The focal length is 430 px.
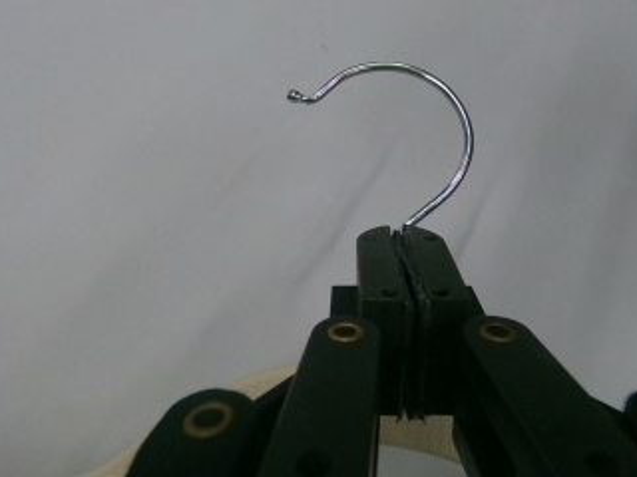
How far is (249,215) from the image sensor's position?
0.17 meters

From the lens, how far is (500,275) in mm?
147

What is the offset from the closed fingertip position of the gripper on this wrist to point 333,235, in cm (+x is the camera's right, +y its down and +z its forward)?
(-1.3, -0.8, 4.7)

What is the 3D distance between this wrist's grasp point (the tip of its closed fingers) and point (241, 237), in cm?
6.9

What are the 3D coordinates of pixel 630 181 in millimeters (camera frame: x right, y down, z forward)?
(123, -22, 160)

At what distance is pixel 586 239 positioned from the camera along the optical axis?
0.15 meters

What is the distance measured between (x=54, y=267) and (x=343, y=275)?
0.10m

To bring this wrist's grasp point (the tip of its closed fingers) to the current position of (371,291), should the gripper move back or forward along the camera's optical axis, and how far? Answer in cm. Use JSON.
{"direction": "back", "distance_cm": 3.0}

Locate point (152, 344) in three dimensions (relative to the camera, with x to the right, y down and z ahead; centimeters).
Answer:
(-5.4, 3.5, 14.5)

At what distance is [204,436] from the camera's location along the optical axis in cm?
5.7

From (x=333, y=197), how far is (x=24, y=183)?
12.2cm

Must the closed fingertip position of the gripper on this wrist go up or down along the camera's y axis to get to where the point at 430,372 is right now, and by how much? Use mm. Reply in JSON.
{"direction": "down", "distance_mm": 18}

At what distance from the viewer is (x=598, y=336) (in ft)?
0.44

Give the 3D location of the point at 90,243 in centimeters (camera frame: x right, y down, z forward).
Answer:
(-8.3, 0.2, 16.4)

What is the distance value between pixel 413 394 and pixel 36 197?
0.16m

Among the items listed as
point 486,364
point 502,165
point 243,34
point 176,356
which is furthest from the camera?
point 243,34

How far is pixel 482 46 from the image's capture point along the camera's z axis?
0.20 m

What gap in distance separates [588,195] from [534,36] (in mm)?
91

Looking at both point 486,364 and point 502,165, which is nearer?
point 486,364

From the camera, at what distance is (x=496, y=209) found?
0.521ft

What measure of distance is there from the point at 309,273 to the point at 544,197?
0.310 feet

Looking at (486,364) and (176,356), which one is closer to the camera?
(486,364)

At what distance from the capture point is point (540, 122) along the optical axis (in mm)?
176

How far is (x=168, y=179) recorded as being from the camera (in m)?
0.17

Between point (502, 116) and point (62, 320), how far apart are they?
0.18 m

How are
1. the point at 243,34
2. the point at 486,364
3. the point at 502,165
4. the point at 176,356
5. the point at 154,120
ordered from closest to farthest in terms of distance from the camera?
the point at 486,364 → the point at 176,356 → the point at 502,165 → the point at 154,120 → the point at 243,34
